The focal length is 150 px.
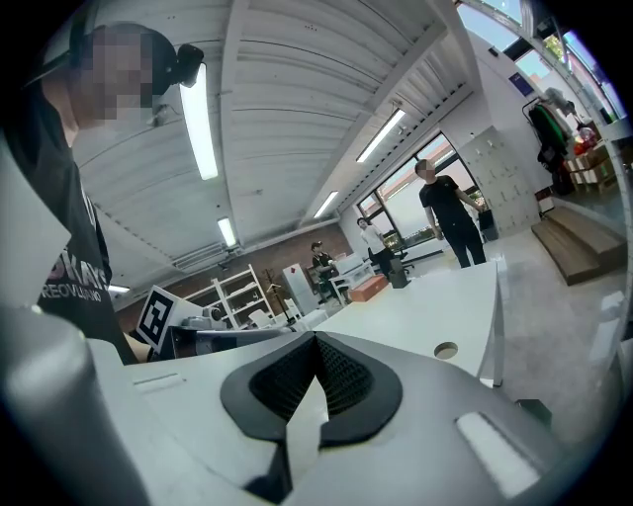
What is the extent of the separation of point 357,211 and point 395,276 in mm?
4552

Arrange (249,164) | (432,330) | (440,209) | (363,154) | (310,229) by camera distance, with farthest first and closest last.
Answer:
(310,229), (363,154), (249,164), (440,209), (432,330)

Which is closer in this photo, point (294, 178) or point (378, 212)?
point (294, 178)

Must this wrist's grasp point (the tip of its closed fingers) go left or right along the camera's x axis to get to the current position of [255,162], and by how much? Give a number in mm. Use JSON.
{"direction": "left", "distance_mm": 901}

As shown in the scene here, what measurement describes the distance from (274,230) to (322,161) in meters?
2.688

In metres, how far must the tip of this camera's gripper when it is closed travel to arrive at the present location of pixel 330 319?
0.855

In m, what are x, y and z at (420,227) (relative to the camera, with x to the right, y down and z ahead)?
(2.954, -0.867, 3.686)

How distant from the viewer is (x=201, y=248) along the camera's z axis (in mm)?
3286

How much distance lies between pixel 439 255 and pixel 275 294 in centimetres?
455.0

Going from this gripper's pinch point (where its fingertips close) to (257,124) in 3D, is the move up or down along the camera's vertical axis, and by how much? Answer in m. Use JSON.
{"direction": "up", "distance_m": 1.658}

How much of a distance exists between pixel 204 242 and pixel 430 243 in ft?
19.396

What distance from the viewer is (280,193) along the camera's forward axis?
301.0cm

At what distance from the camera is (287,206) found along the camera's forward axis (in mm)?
3695

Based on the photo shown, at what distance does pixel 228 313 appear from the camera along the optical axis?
10.667ft

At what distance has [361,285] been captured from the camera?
1036mm

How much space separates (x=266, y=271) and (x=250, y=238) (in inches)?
43.23

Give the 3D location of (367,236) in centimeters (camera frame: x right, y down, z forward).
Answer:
(111.5, -47.2, 313.8)

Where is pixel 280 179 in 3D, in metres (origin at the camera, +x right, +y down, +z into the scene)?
(-0.670, -1.491, 2.590)

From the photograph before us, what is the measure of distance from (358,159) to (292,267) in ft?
10.372

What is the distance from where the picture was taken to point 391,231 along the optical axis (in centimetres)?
448.5

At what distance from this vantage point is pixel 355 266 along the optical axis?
2703mm

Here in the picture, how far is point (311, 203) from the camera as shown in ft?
12.382

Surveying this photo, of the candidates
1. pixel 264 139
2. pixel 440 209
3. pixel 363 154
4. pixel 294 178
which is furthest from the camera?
pixel 294 178

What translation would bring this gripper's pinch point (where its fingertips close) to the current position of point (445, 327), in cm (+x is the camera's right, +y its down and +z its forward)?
(37.2, 14.2, 21.6)

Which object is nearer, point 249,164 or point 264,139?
point 264,139

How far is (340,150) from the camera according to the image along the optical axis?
7.647 ft

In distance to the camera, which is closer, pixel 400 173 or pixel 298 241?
pixel 400 173
